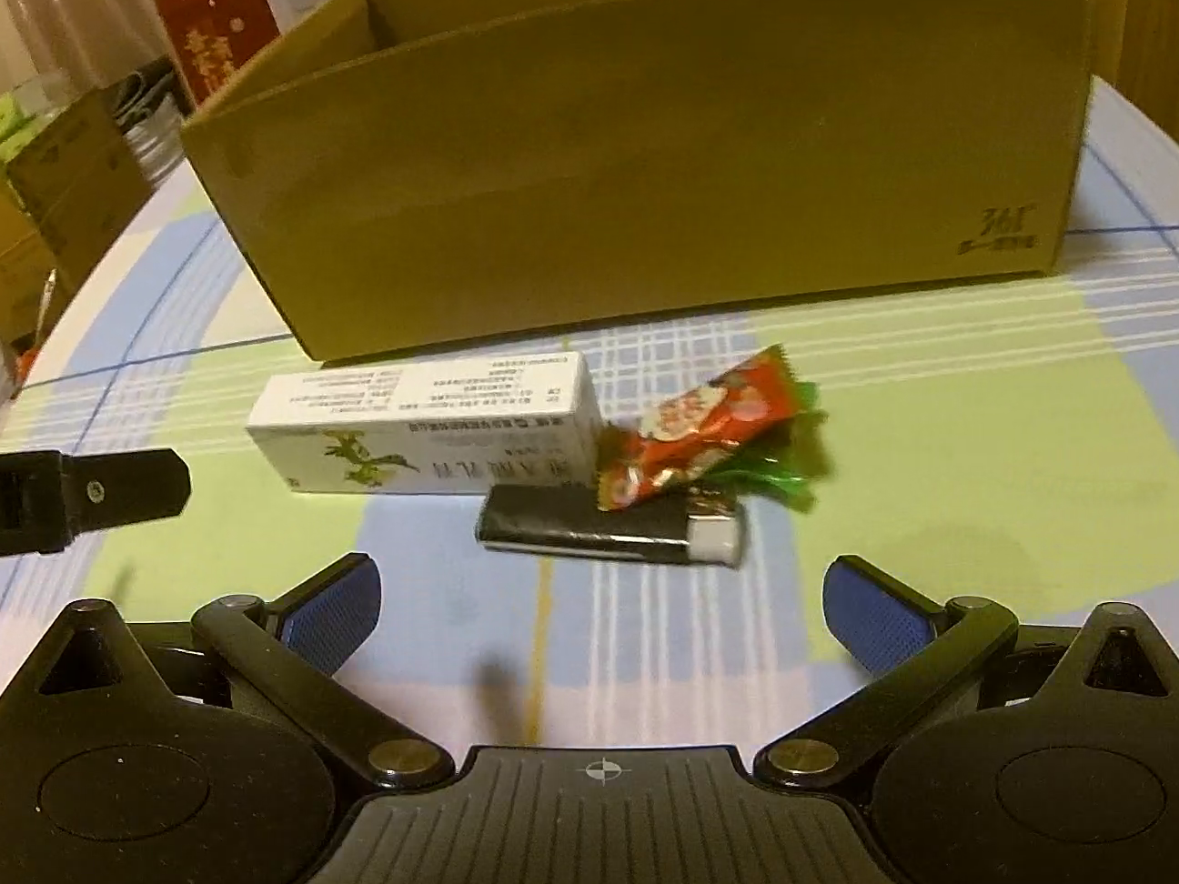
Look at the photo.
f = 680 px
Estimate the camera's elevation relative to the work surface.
It's 182 mm up.
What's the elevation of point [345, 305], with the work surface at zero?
It's 31 mm up.
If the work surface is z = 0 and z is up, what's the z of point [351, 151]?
Its height is 99 mm.
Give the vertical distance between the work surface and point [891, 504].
Its height is 0 mm.
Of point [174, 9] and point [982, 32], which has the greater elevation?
Point [174, 9] is higher.
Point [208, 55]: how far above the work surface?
It's 99 mm up.
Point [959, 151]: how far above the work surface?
It's 65 mm up.
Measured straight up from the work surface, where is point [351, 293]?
Its height is 37 mm.
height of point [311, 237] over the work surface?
It's 68 mm up.
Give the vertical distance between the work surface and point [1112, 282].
Its height is 0 mm.
